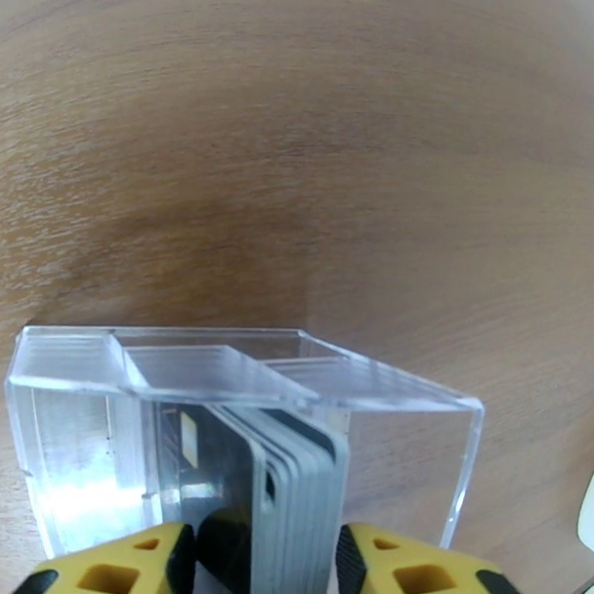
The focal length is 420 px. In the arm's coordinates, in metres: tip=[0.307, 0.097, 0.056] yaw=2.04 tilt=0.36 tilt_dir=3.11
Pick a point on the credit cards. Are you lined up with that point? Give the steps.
Credit cards: pixel (288, 479)
Spot straight below the gripper: (287, 530)
Error right in the image ≈ -0.003 m
Error up in the image ≈ 0.025 m
Image right, in the arm's axes = (cos(yaw), sin(yaw)) = (cos(2.04), sin(2.04)) = (-0.452, 0.892)
Image up, in the arm's axes = (-sin(yaw), cos(yaw)) = (-0.892, -0.452)
Move = error right × image right + error up × image up = -0.003 × (-0.452, 0.892) + 0.025 × (-0.892, -0.452) = (-0.021, -0.014) m
Target = tip + move = (0.307, 0.097) + (-0.021, -0.014) = (0.286, 0.083) m
Length of the move = √((-0.021)² + (-0.014)²) = 0.025 m
Lined up (within 0.02 m)? 0.025 ≥ 0.02, so no
